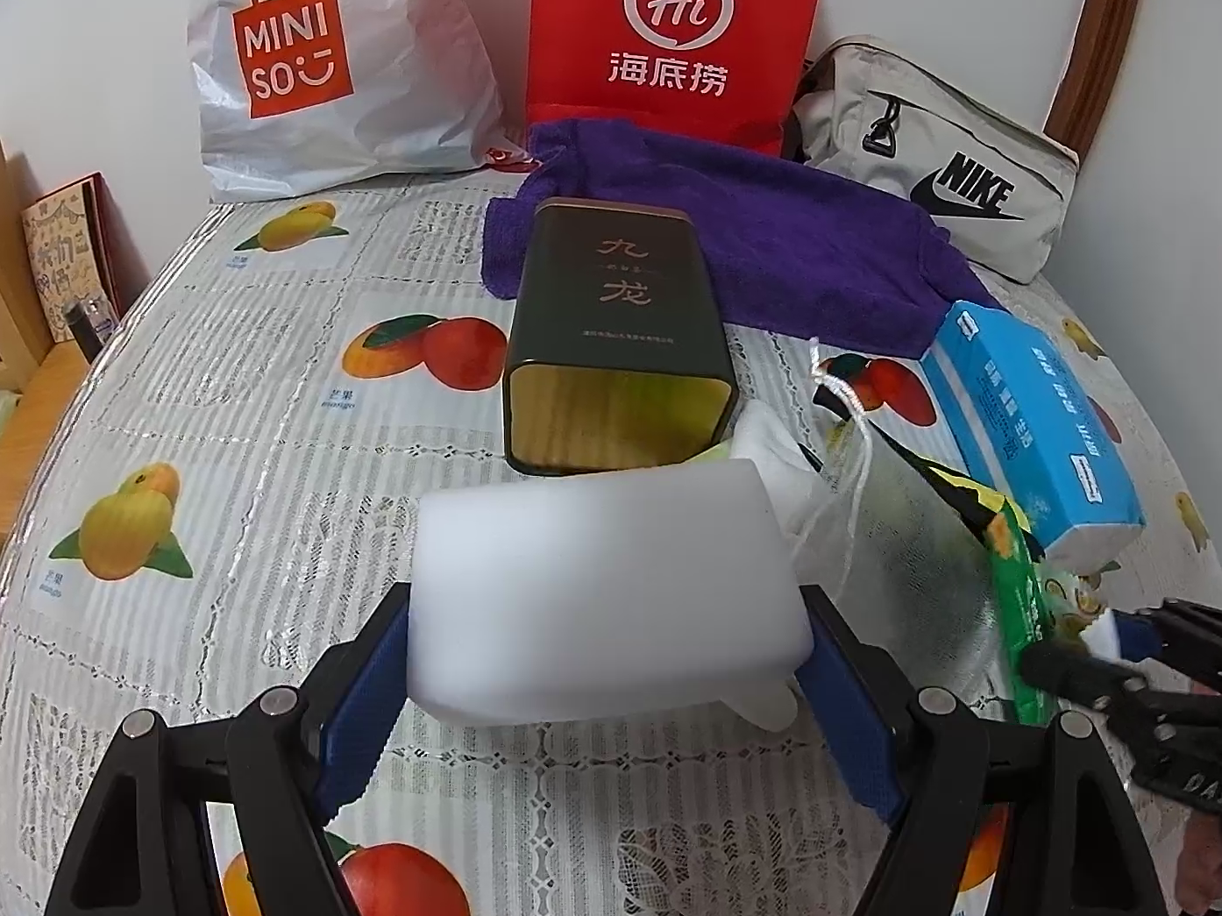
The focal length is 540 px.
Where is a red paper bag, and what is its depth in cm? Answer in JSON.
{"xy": [676, 5], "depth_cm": 30.9}
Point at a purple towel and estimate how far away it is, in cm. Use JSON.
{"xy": [748, 235], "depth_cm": 36.1}
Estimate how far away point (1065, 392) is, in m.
0.216
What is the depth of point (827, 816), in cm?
14.0
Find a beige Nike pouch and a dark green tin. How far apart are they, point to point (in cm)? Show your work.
Beige Nike pouch: pixel (950, 163), depth ≈ 37.8 cm
Dark green tin: pixel (617, 329), depth ≈ 18.2 cm
Difference in the image plane ≈ 39.4 cm
Depth difference = 37.8 - 18.2 = 19.6 cm
Total distance = √(difference in the image plane² + depth difference²) = √(39.4² + 19.6²) = 44.0 cm
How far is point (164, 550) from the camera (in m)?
0.164
